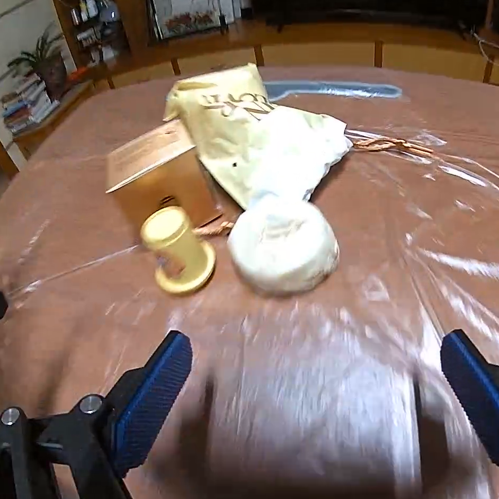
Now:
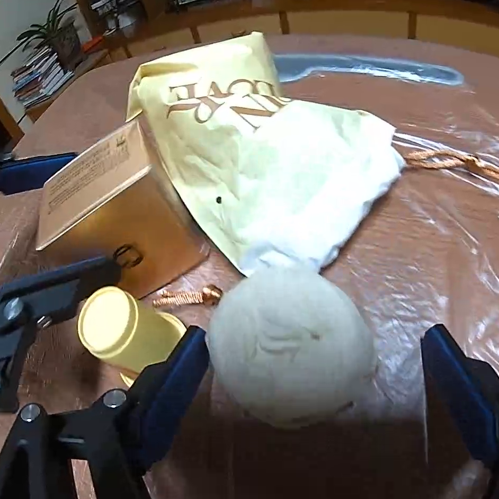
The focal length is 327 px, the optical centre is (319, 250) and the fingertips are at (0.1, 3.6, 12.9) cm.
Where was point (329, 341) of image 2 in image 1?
[308, 228]
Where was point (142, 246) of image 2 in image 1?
[180, 198]
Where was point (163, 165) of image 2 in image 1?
[197, 146]
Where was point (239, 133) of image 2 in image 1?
[249, 122]
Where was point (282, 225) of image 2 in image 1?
[275, 178]
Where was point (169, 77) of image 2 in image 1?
[198, 90]
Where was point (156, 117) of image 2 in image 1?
[193, 114]
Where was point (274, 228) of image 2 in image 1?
[270, 180]
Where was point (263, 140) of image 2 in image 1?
[262, 128]
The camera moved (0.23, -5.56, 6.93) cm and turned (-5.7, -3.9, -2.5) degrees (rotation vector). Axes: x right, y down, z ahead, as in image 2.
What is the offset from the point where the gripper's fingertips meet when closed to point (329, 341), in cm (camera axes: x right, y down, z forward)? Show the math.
In image 1: (308, 228)
Lens distortion: small
With the camera's turn undone = (308, 228) rotated by (5.7, 3.9, 2.5) degrees = (332, 195)
Shift in y = 195 - 341 = -146 px
Pixels from centre = 195 - 250 = -55 px
Depth = (focal length · move down - pixels from centre · move ahead) / shift = (327 · (-5.56) - (-55) · 6.93) / (-146) = (-1818.12 - (-381.15)) / (-146) = -1436.97 / (-146) = 9.8 cm
Right of the camera = (x - centre x) · depth / focal length = (329 - 319) · 9.8 / 327 = 0.3 cm
Down from the camera = (y - centre y) · depth / focal length = (341 - 250) · 9.8 / 327 = 2.7 cm
Offset = (right, down, depth) - fingertips = (0.3, 2.7, 9.8) - (0.1, 3.6, 12.9) = (0.2, -0.9, -3.1) cm
Is that point where the fingertips would close? maybe
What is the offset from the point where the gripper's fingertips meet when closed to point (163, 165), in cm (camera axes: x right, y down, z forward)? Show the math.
In image 1: (197, 146)
Lens distortion: large, but it has little effect on this depth
With the camera's turn undone = (197, 146) rotated by (5.7, 3.9, 2.5) degrees = (223, 107)
Shift in x = 223 - 163 = 60 px
Pixels from centre = 223 - 319 = -96 px
Depth = (focal length · move right - pixels from centre · move ahead) / shift = (327 · 0.23 - (-96) · 6.93) / 60 = (75.21 - (-665.28)) / 60 = 740.49 / 60 = 12.3 cm
Right of the camera ≈ -6.5 cm
Down from the camera ≈ -3.6 cm
Offset = (right, down, depth) - fingertips = (-6.5, -3.6, 12.3) - (0.1, 3.6, 12.9) = (-6.6, -7.2, -0.6) cm
Is that point where the fingertips would close? no
